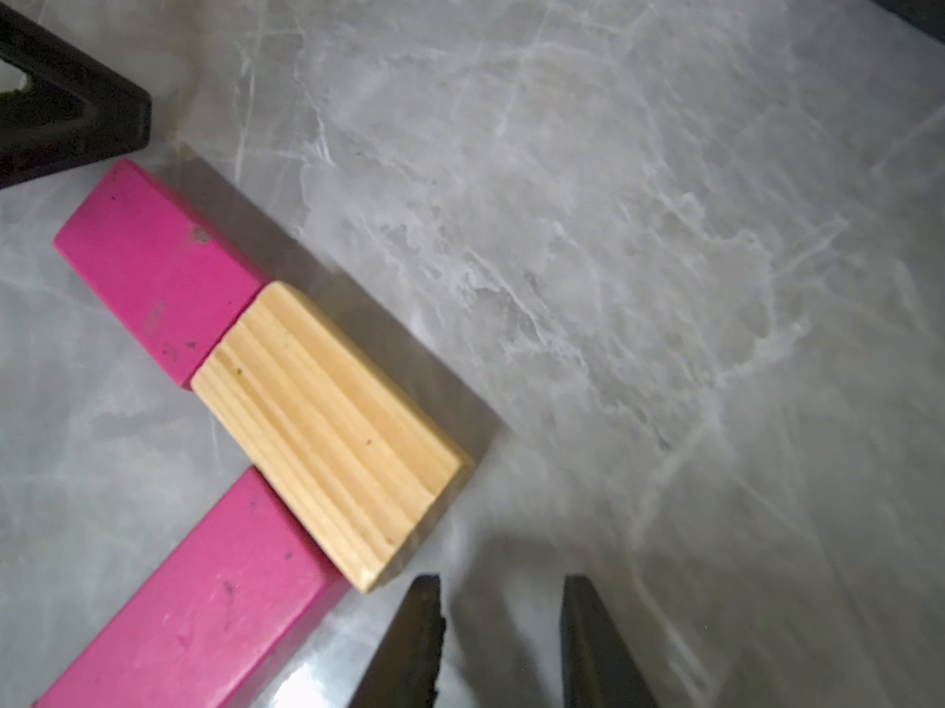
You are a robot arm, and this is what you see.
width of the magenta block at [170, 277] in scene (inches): 1.1
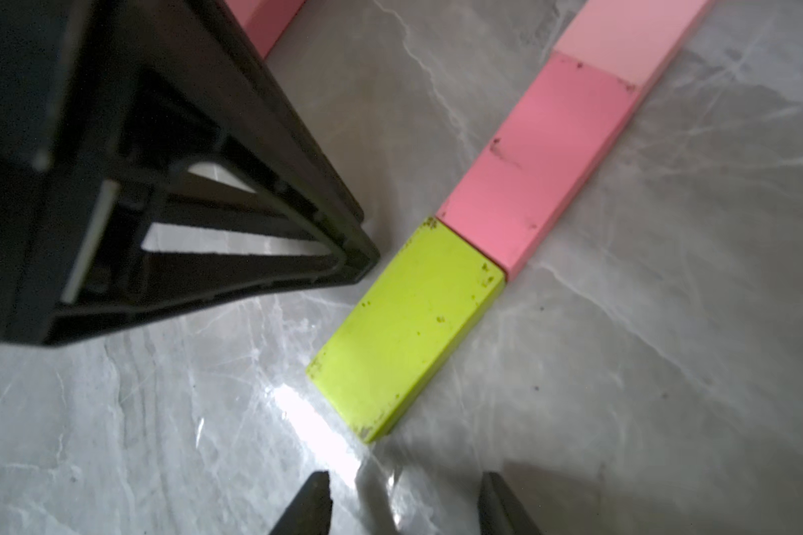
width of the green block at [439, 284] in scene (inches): 1.2
